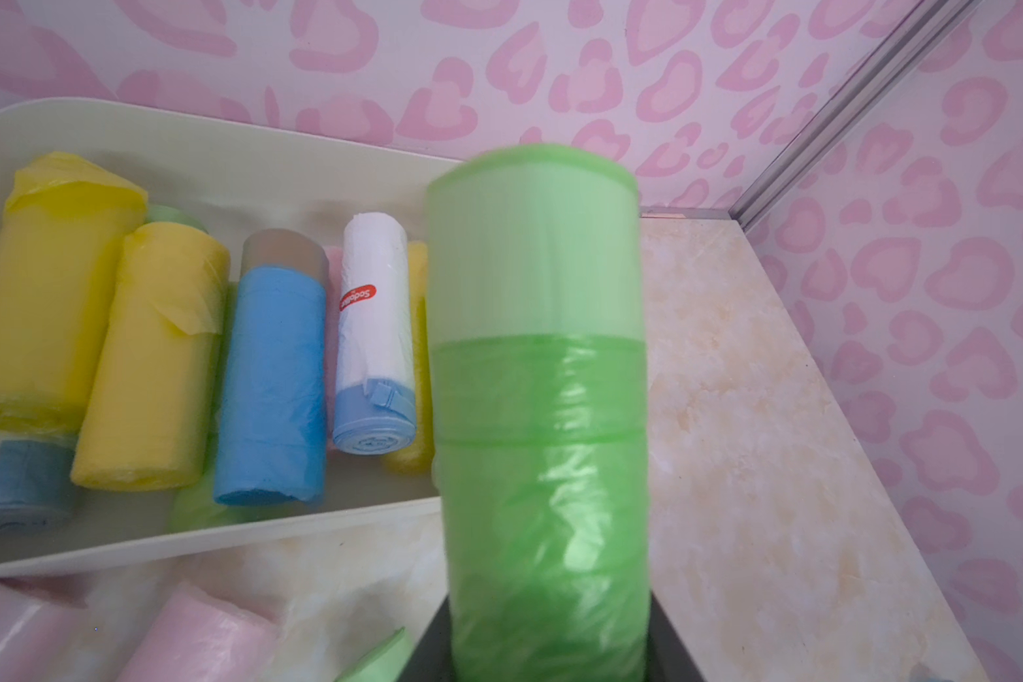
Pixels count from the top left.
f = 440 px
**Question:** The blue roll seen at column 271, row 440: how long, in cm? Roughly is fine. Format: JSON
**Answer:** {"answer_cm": 12}

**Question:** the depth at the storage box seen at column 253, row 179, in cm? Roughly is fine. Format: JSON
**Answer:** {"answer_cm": 33}

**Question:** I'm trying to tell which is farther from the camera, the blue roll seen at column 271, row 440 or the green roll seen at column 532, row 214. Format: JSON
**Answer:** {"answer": "blue roll"}

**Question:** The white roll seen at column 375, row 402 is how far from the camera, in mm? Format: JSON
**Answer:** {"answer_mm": 238}

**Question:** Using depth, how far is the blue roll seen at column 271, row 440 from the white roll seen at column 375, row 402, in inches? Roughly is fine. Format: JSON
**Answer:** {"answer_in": 2}

